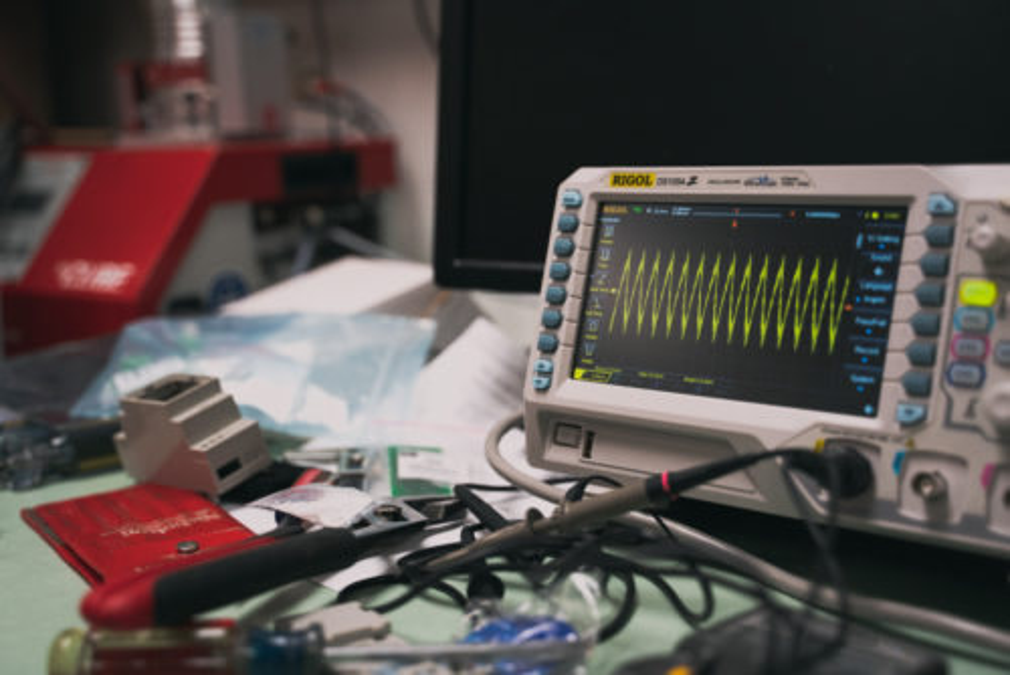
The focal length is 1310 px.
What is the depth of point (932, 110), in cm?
62.9
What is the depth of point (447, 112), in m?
0.733
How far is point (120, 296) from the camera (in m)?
0.935
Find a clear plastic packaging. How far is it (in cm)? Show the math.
Location: (277, 366)
Opposite edges: (108, 366), (419, 370)
Apparent span = √((419 - 108)² + (370 - 366)²) = 311 px
Actual span ≈ 18.5 cm
Distance from the camera = focal length × actual span / apparent span = 1310 × 18.5 / 311 = 77.9 cm
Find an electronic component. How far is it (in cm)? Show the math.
Location: (188, 435)
Opposite edges: (124, 417), (269, 459)
Apparent span = √((269 - 124)² + (459 - 417)²) = 151 px
Actual span ≈ 7.4 cm
Distance from the camera = focal length × actual span / apparent span = 1310 × 7.4 / 151 = 64.2 cm
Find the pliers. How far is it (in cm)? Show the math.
Location: (259, 564)
Opposite edges: (85, 617), (461, 504)
Apparent span = √((461 - 85)² + (617 - 504)²) = 393 px
Actual span ≈ 15.1 cm
Distance from the camera = focal length × actual span / apparent span = 1310 × 15.1 / 393 = 50.3 cm
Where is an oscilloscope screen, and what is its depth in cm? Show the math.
Location: (742, 300)
Opposite edges: (584, 300), (891, 304)
Apparent span = √((891 - 584)² + (304 - 300)²) = 307 px
Actual span ≈ 12.9 cm
Distance from the camera = focal length × actual span / apparent span = 1310 × 12.9 / 307 = 55.0 cm
